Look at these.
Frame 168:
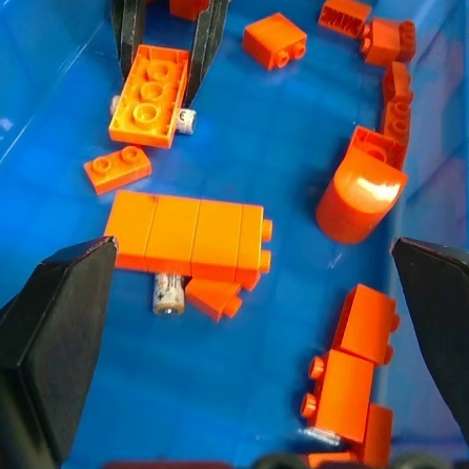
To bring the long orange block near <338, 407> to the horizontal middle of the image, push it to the left.
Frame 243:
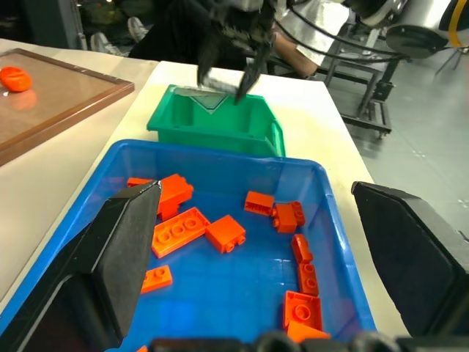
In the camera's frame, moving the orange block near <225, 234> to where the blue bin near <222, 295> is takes 0.2 cm to the left, 4.6 cm down and 3.3 cm back.
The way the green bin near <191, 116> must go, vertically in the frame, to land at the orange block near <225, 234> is down.
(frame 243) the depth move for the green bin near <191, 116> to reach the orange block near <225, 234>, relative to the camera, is closer
